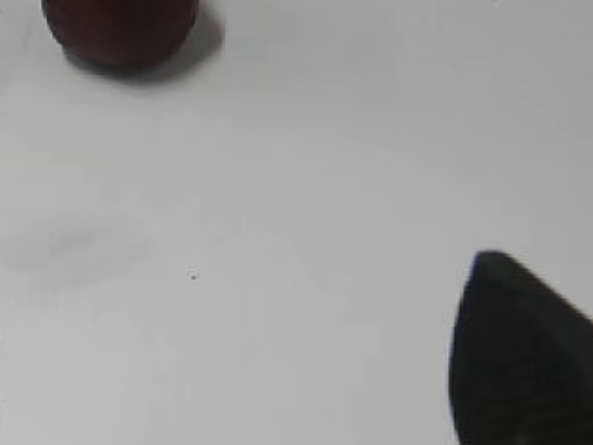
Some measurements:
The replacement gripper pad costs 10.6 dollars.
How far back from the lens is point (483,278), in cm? 11.7 cm
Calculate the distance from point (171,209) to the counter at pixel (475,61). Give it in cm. 15.4 cm
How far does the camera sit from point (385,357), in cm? 34.1 cm
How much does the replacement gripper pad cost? The replacement gripper pad costs 10.6 dollars.
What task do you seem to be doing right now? Possibly approaching the dark, rounded object
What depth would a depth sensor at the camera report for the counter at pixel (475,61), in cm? 41.8 cm
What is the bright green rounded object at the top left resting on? It's dark reddish-brown, not green, on a pale surface.
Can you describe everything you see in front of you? I see a plain, pale grey-white surface with a faint smudge and a tiny dark speck on it. A dark reddish-brown, rounded object is partly in view at the top left, casting a small shadow. A dark, tapered shape, probably part of my gripper, comes in from the lower right.
